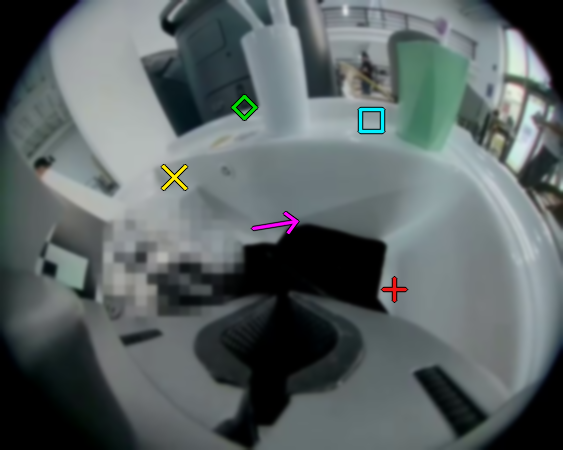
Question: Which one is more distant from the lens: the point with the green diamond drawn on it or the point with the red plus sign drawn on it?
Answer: The point with the green diamond drawn on it

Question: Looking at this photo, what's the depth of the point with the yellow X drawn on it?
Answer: 0.249 m

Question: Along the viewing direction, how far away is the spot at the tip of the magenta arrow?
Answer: 0.197 m

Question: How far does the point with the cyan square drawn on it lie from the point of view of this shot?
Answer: 0.120 m

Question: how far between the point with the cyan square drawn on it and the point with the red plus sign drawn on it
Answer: 0.208 m

